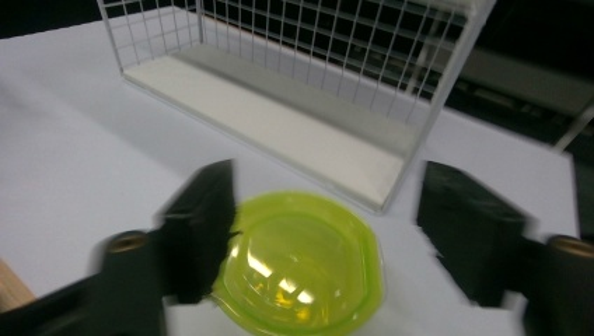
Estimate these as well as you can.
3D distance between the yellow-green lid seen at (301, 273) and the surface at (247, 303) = 3.6 centimeters
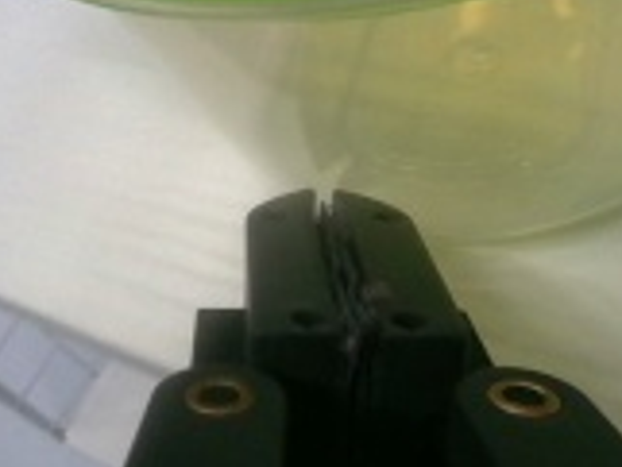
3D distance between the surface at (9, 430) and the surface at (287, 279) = 31.9 centimeters
